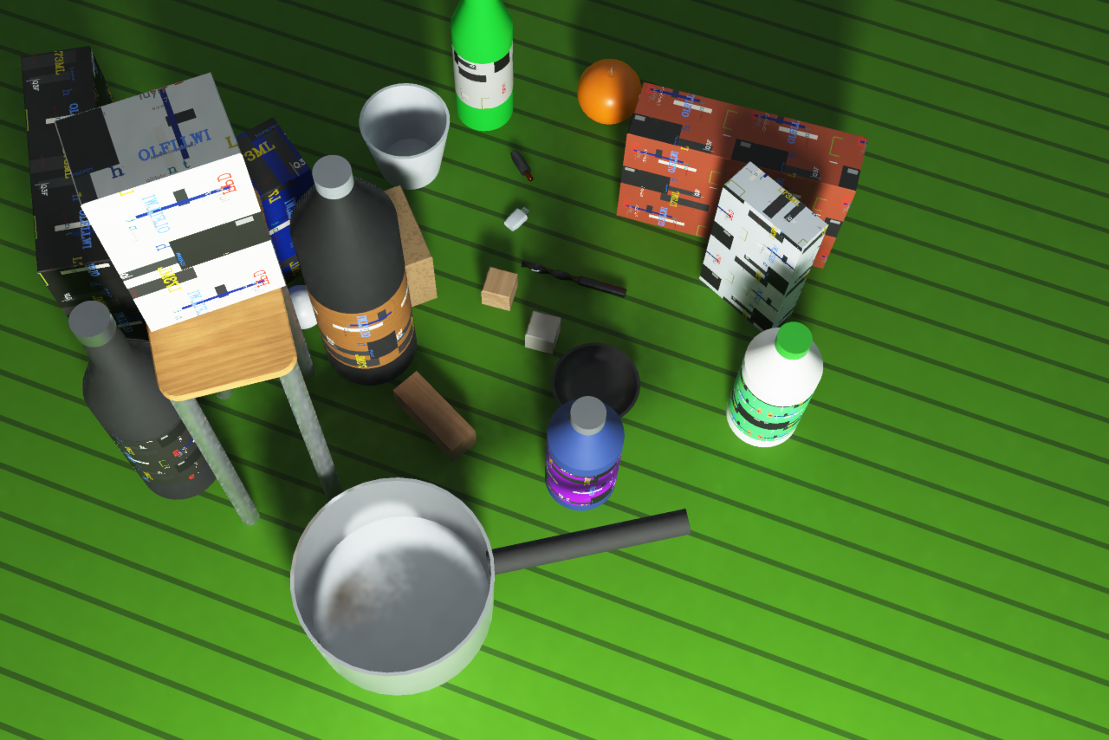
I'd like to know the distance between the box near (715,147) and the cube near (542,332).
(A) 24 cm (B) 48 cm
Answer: A
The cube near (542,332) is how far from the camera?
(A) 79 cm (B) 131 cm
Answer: B
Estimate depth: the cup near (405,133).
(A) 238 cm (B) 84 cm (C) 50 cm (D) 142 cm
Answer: D
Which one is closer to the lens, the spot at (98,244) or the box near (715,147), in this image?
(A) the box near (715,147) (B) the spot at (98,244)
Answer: B
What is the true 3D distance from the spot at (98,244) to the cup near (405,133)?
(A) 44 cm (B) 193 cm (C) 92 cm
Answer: A
